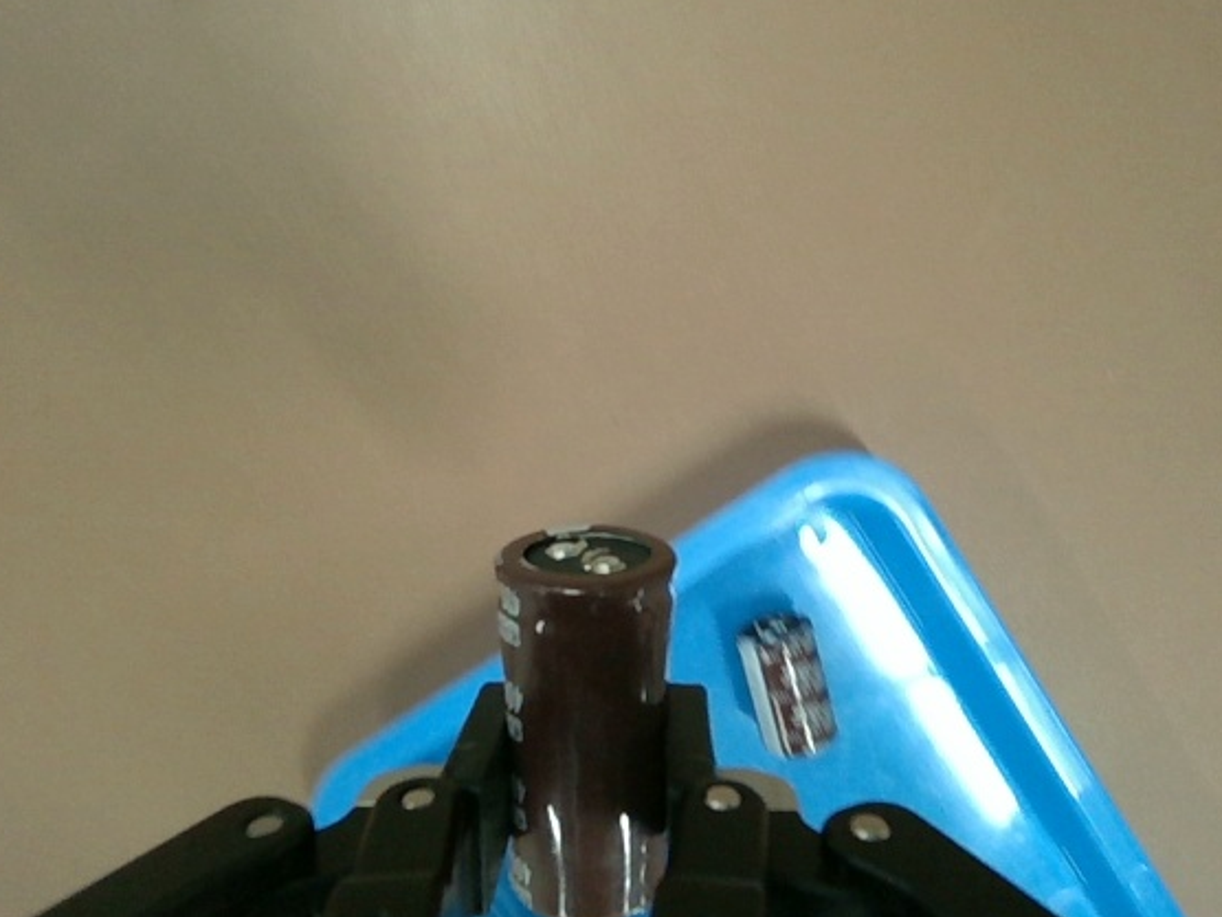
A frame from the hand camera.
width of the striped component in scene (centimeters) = 2.9
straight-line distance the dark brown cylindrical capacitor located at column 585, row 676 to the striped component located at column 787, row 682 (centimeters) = 20.2
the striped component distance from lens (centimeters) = 31.3
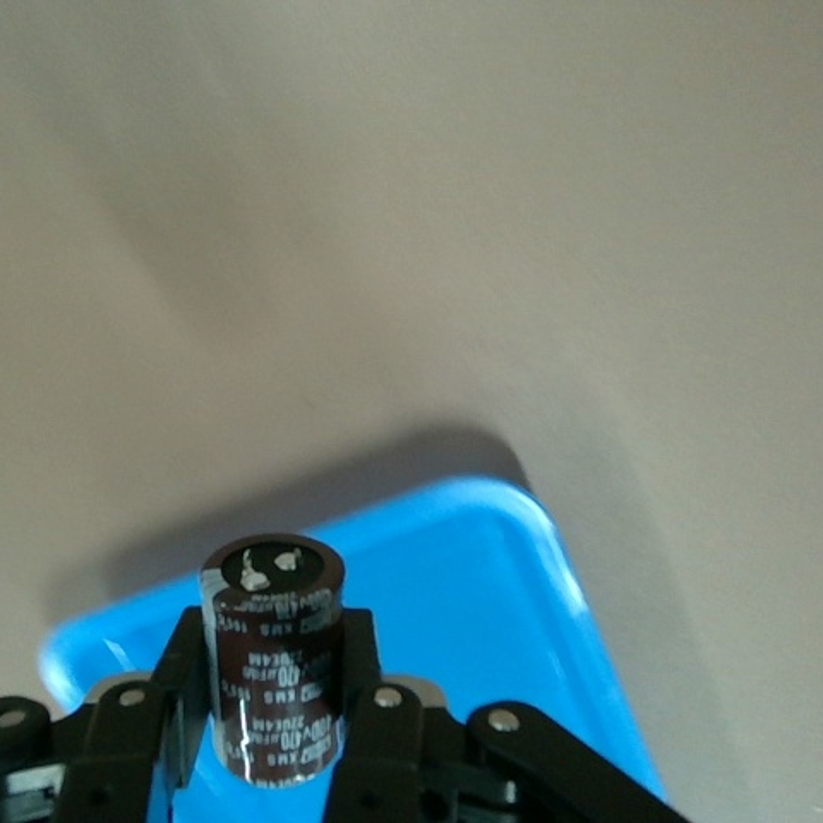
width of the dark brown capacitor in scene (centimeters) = 2.7
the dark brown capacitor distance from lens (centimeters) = 12.8
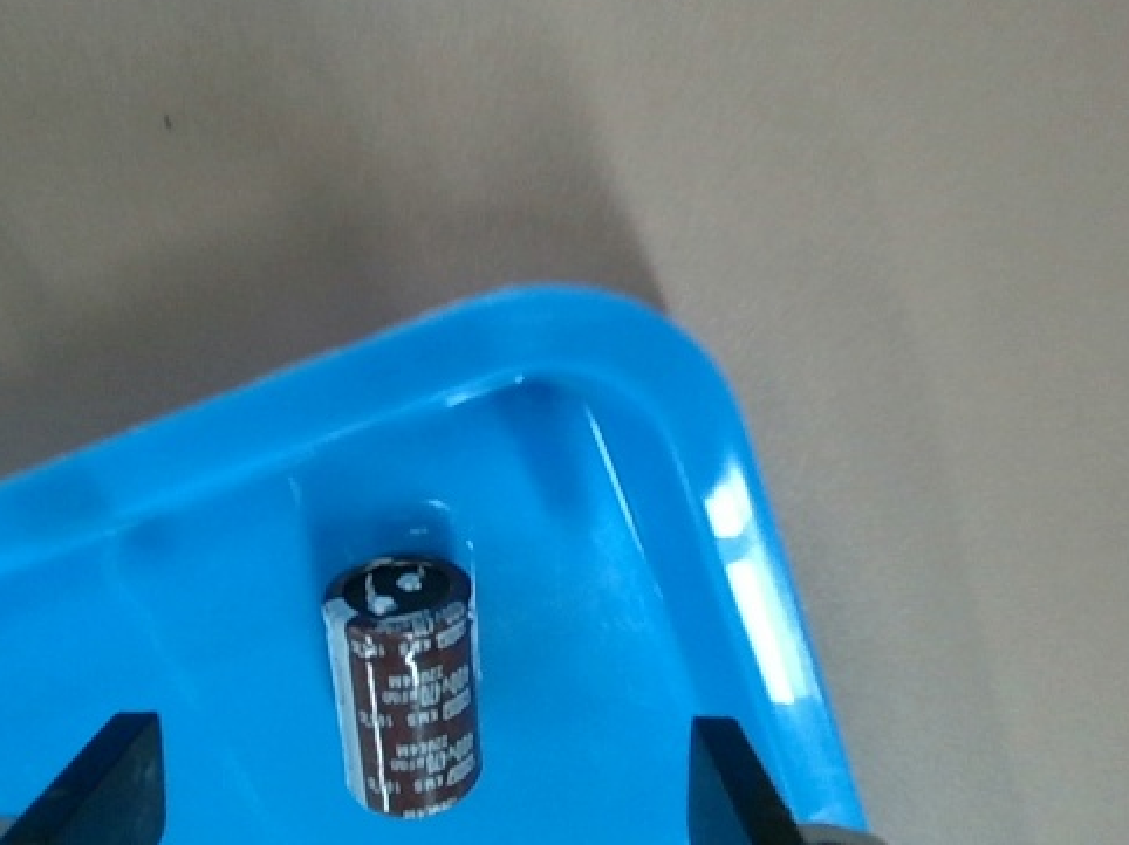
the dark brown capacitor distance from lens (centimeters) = 17.4
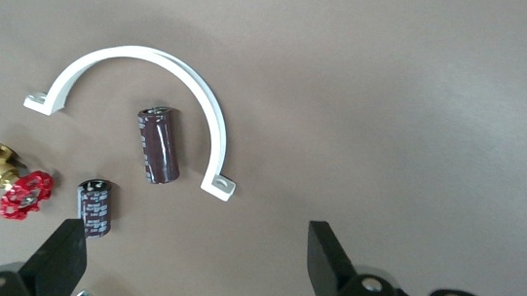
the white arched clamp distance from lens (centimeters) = 30.9
